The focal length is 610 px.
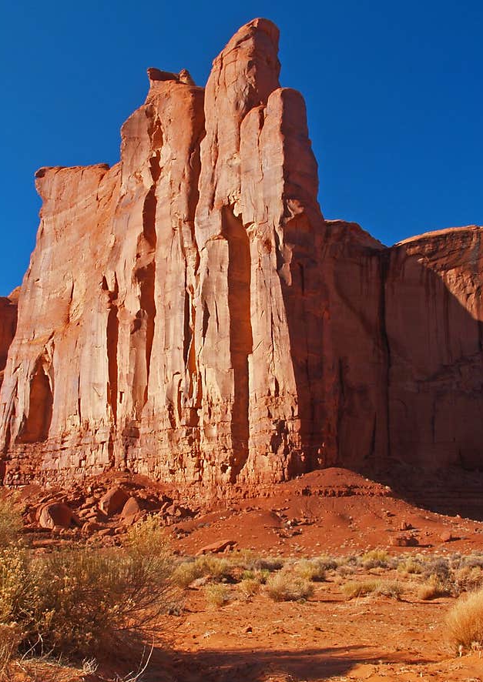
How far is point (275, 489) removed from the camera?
2567 cm

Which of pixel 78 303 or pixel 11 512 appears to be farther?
pixel 78 303

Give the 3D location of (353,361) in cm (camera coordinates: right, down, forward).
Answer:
(742, 138, 4050)

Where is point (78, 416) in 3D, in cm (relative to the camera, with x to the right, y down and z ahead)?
(-1005, 467, 3698)

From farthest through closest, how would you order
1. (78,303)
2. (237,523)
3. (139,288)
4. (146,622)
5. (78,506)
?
(78,303)
(139,288)
(78,506)
(237,523)
(146,622)

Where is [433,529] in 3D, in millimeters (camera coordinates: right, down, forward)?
(7122, 6988, 22154)

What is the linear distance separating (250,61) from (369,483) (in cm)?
2299

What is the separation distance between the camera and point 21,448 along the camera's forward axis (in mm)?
39418

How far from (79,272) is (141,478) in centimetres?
1786

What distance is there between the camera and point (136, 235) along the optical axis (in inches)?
1447

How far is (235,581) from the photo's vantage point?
15.5 meters

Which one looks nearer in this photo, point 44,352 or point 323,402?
point 323,402

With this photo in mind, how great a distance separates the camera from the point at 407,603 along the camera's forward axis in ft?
37.4

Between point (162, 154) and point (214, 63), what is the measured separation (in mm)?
5762

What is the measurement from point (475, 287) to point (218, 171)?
67.3 feet

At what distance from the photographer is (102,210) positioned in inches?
1708

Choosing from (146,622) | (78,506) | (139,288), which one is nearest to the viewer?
(146,622)

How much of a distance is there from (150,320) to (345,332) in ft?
44.7

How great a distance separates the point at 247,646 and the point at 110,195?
128 ft

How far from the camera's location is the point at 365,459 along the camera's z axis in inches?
1494

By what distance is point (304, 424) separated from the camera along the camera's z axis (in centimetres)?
2659

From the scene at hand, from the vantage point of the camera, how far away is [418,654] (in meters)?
7.07

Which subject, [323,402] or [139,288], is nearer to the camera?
[323,402]
